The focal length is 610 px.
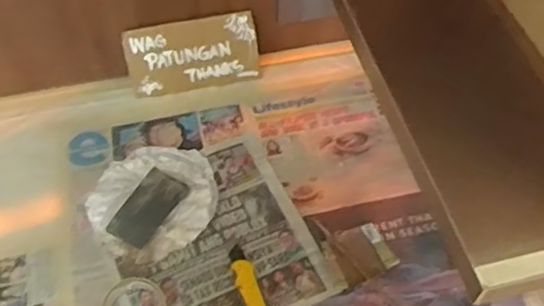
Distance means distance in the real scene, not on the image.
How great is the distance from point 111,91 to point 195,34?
173 mm

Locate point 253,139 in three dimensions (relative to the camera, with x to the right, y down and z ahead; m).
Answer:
(-0.030, -0.021, 0.993)

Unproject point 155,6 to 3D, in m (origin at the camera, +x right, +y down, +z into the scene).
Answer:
(-0.195, -0.244, 1.021)

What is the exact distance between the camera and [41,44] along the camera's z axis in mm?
1035

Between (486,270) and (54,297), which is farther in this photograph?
(54,297)

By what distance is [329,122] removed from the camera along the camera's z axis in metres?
1.02

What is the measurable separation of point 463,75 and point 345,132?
0.21m

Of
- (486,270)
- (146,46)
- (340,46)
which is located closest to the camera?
(486,270)

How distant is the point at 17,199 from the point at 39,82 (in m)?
0.24

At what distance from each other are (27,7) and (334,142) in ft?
1.77

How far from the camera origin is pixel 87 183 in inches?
36.94

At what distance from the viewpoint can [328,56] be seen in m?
1.09

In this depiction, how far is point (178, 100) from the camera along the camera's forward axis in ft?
3.41

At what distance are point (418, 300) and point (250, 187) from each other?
295mm

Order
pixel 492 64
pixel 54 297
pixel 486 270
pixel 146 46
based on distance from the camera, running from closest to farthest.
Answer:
pixel 486 270 → pixel 54 297 → pixel 492 64 → pixel 146 46

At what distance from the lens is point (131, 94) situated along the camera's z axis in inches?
41.02

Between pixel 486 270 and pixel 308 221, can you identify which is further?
pixel 308 221

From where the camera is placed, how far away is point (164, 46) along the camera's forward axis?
1.02 meters

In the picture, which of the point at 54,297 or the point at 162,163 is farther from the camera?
the point at 162,163

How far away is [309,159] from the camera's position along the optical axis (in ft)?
3.21

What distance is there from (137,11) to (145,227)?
1.241 ft

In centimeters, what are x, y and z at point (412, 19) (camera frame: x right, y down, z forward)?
(21.0, -19.9, 91.1)

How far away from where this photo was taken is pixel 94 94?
40.78 inches
